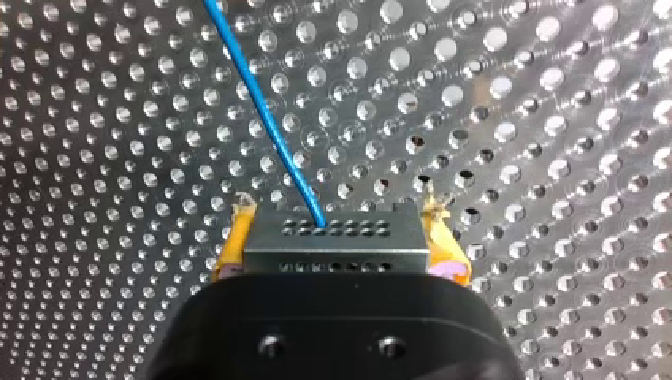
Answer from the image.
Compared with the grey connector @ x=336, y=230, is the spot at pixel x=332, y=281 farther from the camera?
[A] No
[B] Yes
A
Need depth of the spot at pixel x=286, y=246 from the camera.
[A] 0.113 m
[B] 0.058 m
A
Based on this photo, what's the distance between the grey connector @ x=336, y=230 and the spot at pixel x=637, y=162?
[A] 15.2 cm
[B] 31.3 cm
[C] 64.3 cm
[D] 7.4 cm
A
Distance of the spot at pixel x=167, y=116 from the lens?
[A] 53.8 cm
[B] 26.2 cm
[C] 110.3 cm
B
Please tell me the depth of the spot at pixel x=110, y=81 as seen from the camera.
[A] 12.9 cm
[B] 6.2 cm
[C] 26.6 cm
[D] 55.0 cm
C
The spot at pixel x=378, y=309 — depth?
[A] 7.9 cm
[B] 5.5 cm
A
